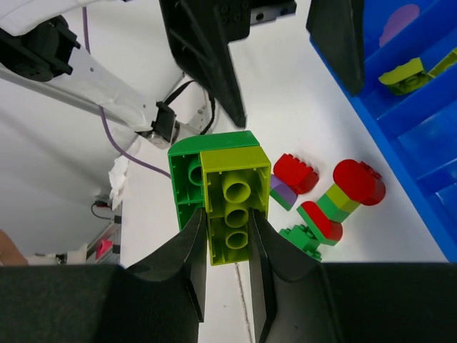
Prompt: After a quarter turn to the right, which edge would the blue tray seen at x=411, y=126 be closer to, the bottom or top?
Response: Bottom.

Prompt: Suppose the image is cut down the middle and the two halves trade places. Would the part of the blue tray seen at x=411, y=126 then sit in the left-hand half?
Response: Yes.

